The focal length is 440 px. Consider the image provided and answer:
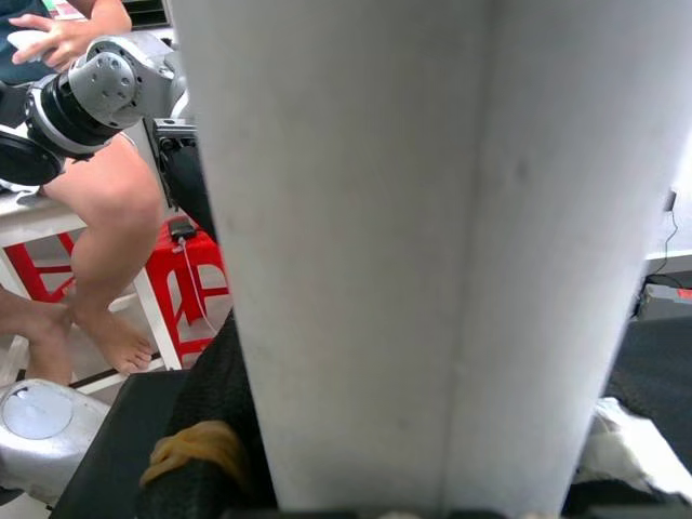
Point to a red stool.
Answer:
(185, 281)

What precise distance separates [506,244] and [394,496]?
0.139ft

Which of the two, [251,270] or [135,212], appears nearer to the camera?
[251,270]

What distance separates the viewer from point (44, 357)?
2.908 feet

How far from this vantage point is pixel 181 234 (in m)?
1.081

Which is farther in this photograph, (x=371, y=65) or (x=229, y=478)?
(x=229, y=478)

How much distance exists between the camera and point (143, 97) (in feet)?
1.004

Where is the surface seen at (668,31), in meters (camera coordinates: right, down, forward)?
(0.031, -0.022, 0.042)

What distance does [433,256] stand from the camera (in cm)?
4.8

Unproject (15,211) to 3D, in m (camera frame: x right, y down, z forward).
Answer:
(-0.603, -0.081, 0.786)

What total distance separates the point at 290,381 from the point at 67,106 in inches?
13.86

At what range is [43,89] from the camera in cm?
32.2

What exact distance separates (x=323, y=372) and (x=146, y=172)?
751 mm

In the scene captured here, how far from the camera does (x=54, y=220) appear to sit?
81.0cm

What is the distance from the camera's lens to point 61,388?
14.77 inches

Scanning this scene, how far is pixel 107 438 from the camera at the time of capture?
212mm

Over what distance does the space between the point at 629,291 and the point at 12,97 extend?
423 mm

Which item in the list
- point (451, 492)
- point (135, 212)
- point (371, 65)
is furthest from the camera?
point (135, 212)
